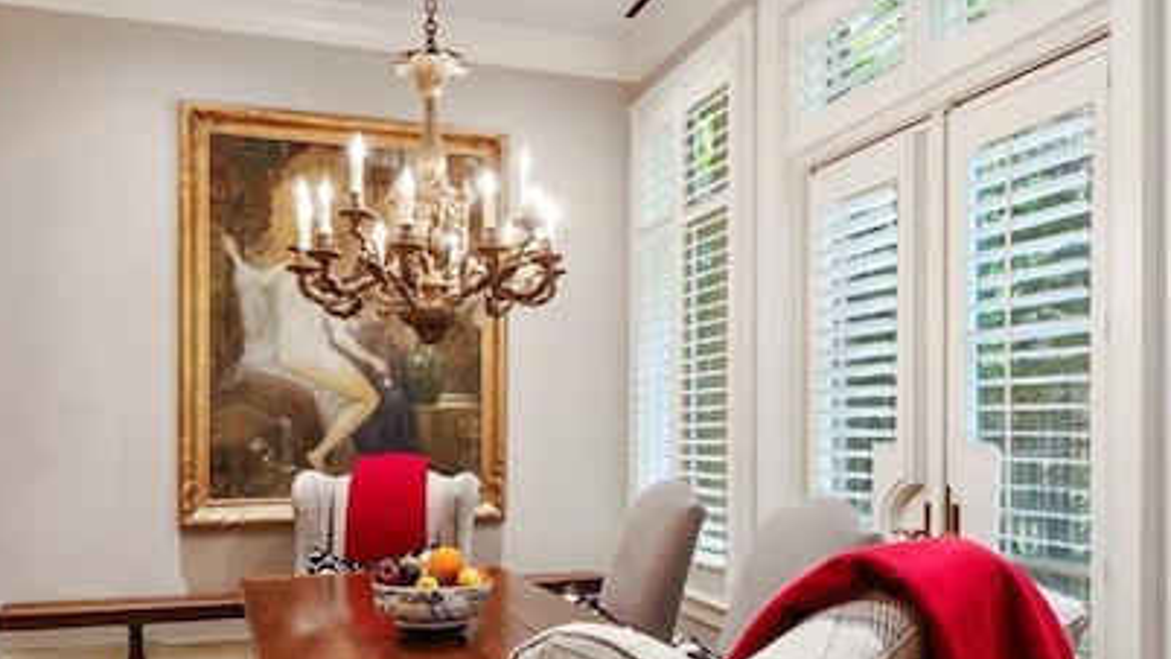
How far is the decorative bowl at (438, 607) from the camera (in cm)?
207.4
